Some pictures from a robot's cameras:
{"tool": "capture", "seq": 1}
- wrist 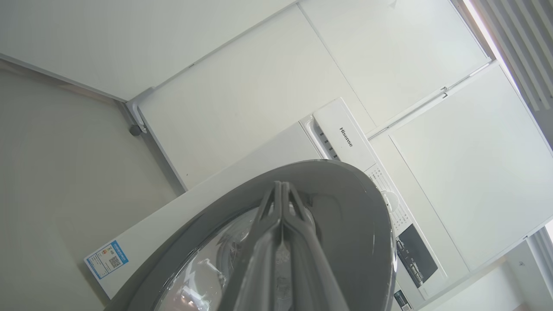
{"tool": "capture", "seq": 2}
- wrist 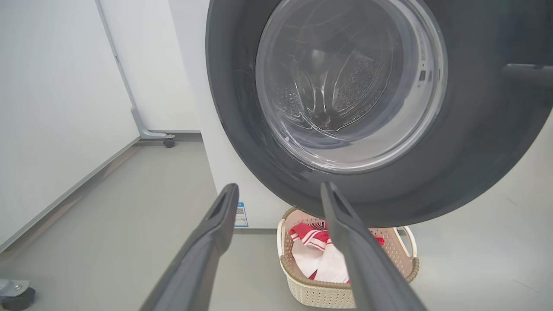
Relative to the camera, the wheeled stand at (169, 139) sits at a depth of 100.9 centimetres.
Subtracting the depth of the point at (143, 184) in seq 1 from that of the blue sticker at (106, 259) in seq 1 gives -36.4 centimetres.
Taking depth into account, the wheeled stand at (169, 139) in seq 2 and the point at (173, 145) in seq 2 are 3.5 centimetres apart.
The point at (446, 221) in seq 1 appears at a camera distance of 87.7 centimetres.
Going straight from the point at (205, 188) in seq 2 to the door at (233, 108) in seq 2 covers 49.1 centimetres.
